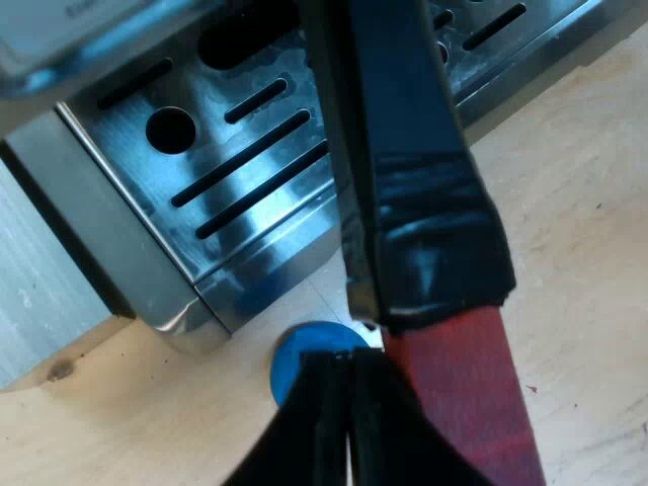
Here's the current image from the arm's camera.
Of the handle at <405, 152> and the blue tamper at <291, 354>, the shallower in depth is the handle.
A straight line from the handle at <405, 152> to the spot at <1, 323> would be 0.18 m long.
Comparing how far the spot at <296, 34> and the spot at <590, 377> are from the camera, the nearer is the spot at <296, 34>.
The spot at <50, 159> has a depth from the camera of 0.24 m.
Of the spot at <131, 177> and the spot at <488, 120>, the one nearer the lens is the spot at <131, 177>.
